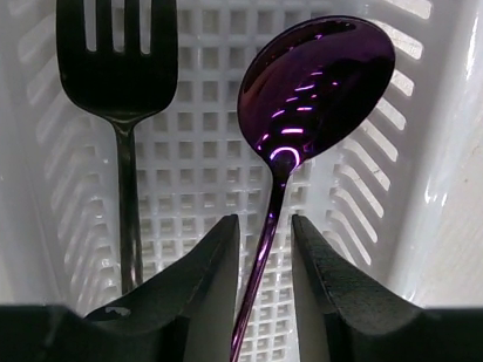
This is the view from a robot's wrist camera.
Question: Sliding the dark fork at 118,80 straight sideways in the image until it meets the dark-purple spoon at 317,89, which direction would it travel: right or left?
Answer: right

Question: Would shoving the dark-purple spoon at 317,89 leftward bring it closer to the middle of the picture?
Answer: yes

Question: Would taping a card over the right half of the image leave the dark fork at 118,80 mostly uncovered?
Answer: yes

